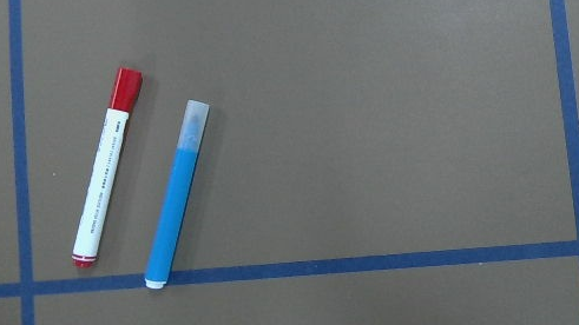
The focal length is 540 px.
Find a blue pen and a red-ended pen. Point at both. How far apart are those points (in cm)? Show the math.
Blue pen: pixel (195, 119), depth ≈ 38.3 cm
Red-ended pen: pixel (126, 86), depth ≈ 39.0 cm
Difference across the image ≈ 5.6 cm
Depth difference = 39.0 - 38.3 = 0.7 cm
Total distance = √(difference across the image² + depth difference²) = √(5.6² + 0.7²) = 5.6 cm
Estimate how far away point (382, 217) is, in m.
0.375
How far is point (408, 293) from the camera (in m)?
0.369
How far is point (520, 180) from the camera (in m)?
0.367
